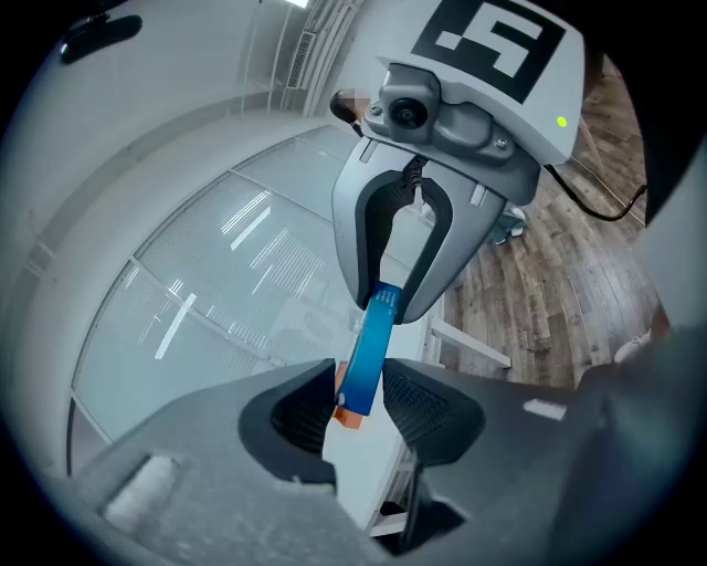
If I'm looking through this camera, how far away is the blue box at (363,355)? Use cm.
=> 9.7 cm
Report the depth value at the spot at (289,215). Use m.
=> 1.222 m
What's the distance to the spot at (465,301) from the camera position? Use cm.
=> 128.9 cm
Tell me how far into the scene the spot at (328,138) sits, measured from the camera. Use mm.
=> 2038 mm
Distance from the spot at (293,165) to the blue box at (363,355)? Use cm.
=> 198.4 cm
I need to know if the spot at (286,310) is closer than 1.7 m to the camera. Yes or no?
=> yes
